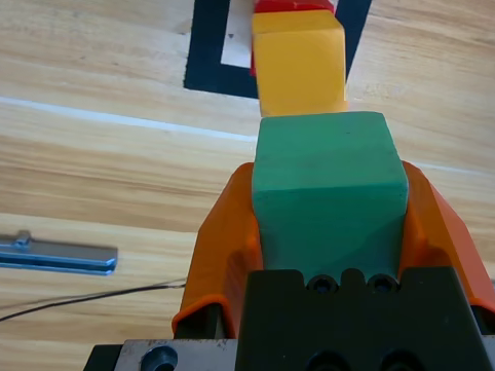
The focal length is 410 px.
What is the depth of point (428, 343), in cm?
6.6
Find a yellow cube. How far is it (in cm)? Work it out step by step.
Position in the image: (297, 44)
Edges: (254, 65), (344, 60)
Size in pixels = √((344 - 254)² + (65 - 60)²) = 90 px
Physical size ≈ 3.8 cm
Depth = focal length · physical size / size in pixels = 410 · 3.8 / 90 = 17.3 cm
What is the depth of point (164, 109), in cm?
26.1
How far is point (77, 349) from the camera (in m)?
0.367
